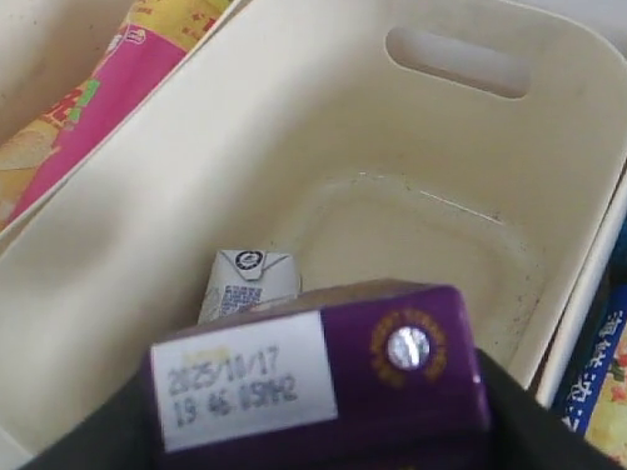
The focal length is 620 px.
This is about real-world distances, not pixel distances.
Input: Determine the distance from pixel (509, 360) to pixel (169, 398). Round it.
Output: In the real scene, pixel (509, 360) and pixel (169, 398) are separated by 0.27 meters, point to point.
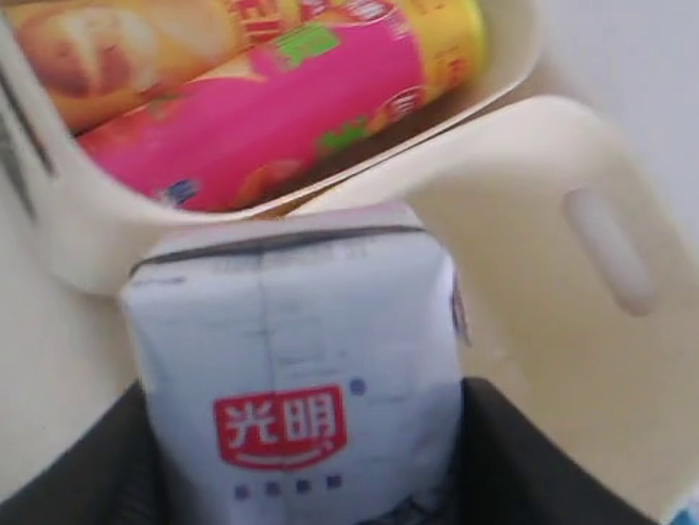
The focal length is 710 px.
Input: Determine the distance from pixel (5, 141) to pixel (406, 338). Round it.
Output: In the real scene, pixel (5, 141) and pixel (406, 338) are separated by 0.27 meters, point to point.
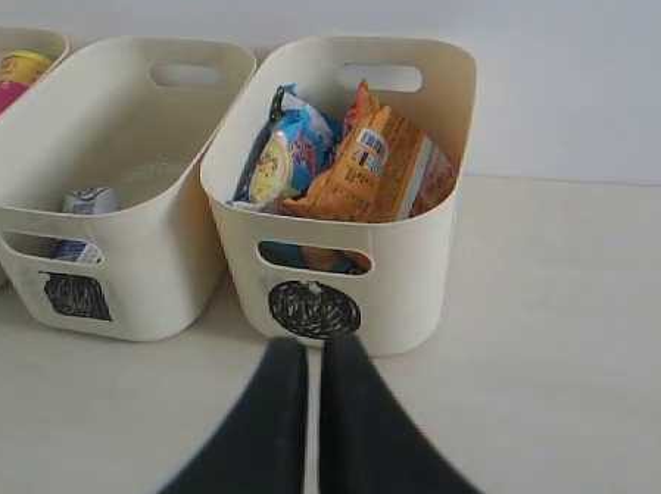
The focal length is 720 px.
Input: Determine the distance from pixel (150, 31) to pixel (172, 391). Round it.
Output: In the real scene, pixel (150, 31) and pixel (172, 391) are separated by 0.33 meters, point to point.
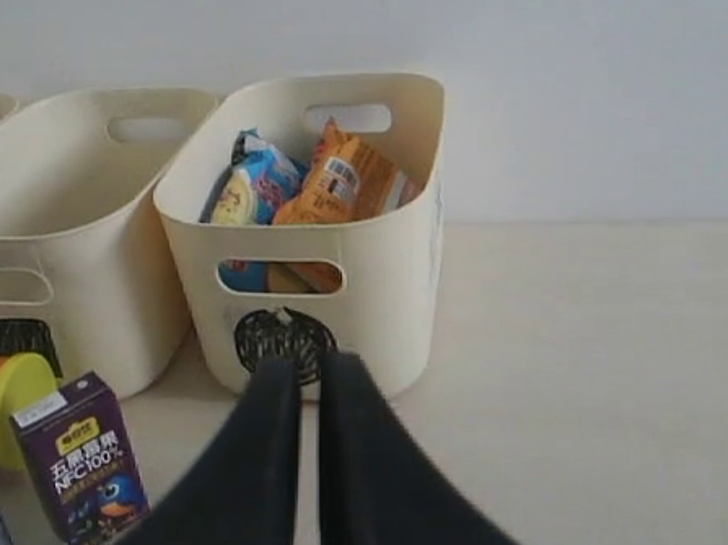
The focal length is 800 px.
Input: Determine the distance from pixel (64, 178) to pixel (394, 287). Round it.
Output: In the real scene, pixel (64, 178) and pixel (394, 287) are separated by 0.36 meters, point to point.
